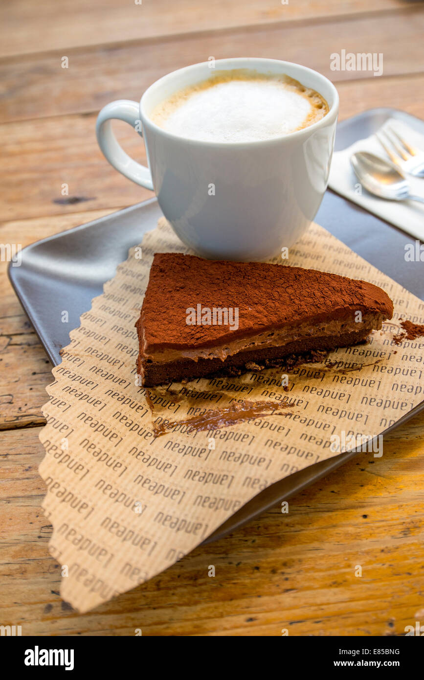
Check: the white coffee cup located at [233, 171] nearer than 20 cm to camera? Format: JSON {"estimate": false}
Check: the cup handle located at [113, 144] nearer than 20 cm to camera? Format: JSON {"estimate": false}
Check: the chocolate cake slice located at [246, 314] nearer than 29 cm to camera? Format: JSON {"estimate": false}
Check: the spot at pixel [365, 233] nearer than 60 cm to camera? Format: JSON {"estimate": true}
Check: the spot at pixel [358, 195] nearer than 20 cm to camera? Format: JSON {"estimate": false}
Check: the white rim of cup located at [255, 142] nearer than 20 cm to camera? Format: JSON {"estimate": false}
